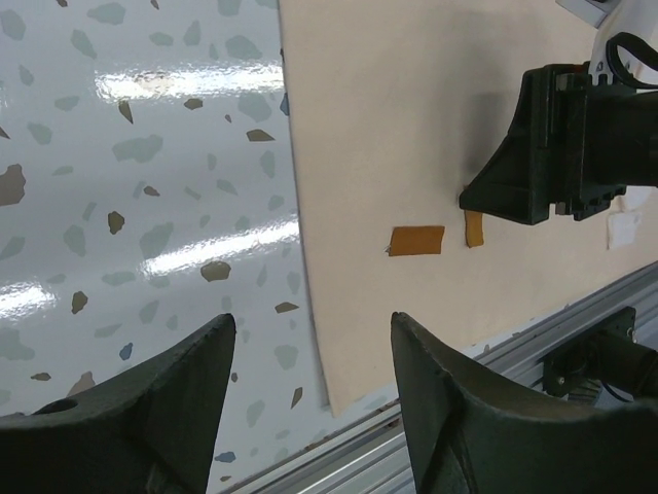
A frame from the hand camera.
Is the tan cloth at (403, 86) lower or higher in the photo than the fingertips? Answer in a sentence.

The tan cloth at (403, 86) is higher in the photo.

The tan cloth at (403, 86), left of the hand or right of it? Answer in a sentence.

For the tan cloth, it's right.

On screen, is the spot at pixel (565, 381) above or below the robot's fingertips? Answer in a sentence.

In the picture, the spot at pixel (565, 381) is below the robot's fingertips.

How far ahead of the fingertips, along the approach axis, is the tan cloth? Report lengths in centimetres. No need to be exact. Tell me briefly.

The tan cloth: 20 centimeters.

